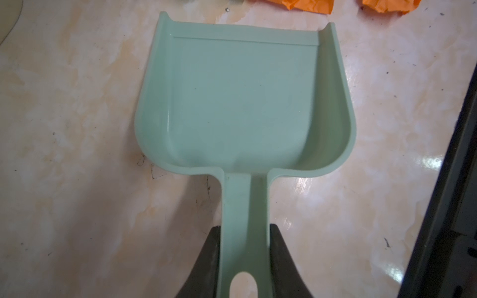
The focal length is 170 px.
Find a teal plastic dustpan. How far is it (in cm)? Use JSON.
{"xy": [244, 113], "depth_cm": 13.6}
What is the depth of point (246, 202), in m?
0.09
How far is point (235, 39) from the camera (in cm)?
14.4
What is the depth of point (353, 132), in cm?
10.1
